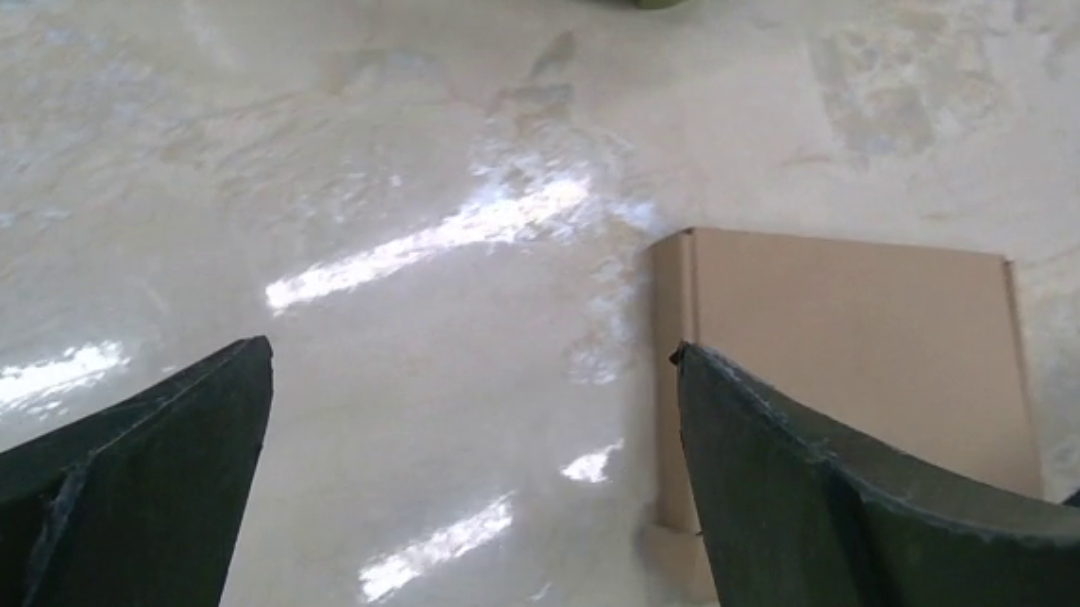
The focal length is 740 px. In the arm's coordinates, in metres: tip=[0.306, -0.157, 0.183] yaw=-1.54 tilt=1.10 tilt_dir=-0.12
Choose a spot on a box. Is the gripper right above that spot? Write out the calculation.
Box: at (886, 338)
Where the gripper would land: (372, 382)
Gap right in the picture ≈ 0.244 m
Gap up in the picture ≈ 0.021 m
Picture right, in the arm's axes = (cos(yaw), sin(yaw)) = (cos(-1.54), sin(-1.54)) = (0.031, -1.000)
Picture up, in the arm's axes = (-sin(yaw), cos(yaw)) = (1.000, 0.031)
Move = gap right · picture right + gap up · picture up = 0.244 · (0.031, -1.000) + 0.021 · (1.000, 0.031) = (0.029, -0.243) m
Goal = tip + move = (0.306, -0.157) + (0.029, -0.243) = (0.335, -0.400) m
Distance to move = √(0.029² + (-0.243)²) = 0.245 m
Lined up (within 0.02 m)? 0.245 ≥ 0.02, so no
